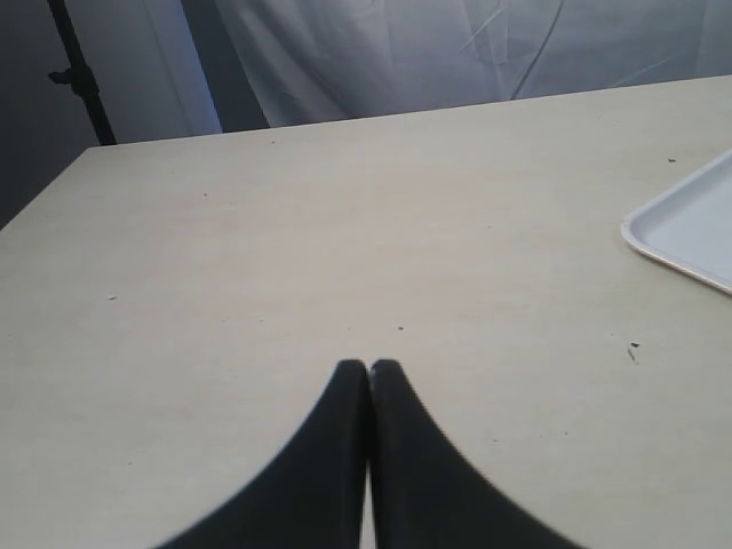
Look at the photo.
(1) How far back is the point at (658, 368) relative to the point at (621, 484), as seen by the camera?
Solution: Around 5 centimetres
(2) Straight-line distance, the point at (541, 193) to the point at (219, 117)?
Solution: Around 71 centimetres
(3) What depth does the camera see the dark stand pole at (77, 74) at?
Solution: Around 78 centimetres
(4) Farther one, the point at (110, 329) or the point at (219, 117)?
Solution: The point at (219, 117)
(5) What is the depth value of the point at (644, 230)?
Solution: Around 41 centimetres
